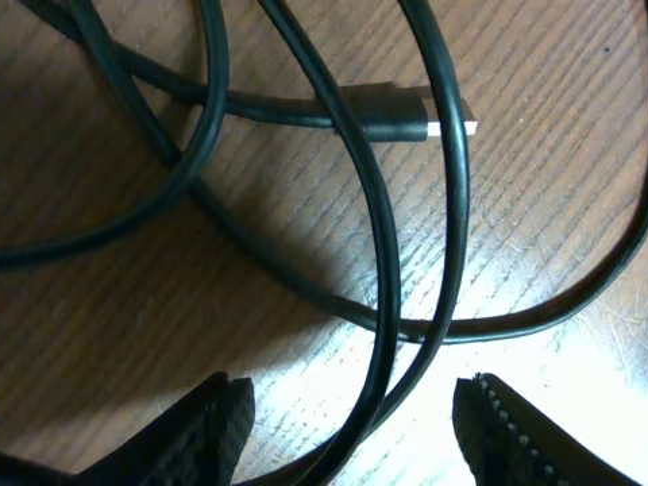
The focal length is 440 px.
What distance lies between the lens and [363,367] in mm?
127

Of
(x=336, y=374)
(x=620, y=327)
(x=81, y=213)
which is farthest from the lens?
(x=620, y=327)

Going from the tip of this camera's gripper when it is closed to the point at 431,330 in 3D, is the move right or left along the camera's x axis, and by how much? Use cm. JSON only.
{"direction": "right", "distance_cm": 2.5}

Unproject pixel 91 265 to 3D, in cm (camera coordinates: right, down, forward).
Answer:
(-5.4, 0.5, 10.6)

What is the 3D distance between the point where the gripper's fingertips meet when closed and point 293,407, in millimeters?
34

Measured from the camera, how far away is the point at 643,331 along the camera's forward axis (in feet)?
0.496

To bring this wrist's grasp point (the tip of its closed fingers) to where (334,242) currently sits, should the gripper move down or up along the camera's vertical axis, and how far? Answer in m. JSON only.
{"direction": "up", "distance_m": 0.034}

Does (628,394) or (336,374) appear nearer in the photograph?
(336,374)

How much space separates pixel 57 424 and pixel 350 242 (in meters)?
0.084

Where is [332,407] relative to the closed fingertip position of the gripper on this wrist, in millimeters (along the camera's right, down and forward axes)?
(-3, 13, 31)

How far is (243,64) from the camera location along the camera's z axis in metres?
0.106

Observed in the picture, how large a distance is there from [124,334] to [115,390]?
0.015m

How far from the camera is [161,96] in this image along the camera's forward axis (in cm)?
10.3

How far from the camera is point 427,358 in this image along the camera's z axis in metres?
0.125

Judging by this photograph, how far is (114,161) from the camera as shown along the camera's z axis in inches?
4.06

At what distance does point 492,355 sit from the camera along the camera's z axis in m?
0.137

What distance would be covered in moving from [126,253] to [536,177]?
11.7 centimetres

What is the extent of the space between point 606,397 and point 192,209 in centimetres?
15.6

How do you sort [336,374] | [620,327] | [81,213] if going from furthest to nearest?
[620,327] > [336,374] > [81,213]

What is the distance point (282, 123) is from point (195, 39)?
1.06 inches

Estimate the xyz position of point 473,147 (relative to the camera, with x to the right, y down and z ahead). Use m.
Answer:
(0.043, -0.027, 0.124)

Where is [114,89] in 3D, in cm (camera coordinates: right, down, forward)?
(-4.6, -3.4, 9.9)

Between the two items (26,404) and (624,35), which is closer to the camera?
(26,404)

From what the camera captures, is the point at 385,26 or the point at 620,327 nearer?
the point at 385,26

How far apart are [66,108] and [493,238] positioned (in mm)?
115

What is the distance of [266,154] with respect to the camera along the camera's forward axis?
11.1 cm

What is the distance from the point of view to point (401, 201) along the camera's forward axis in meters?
0.121
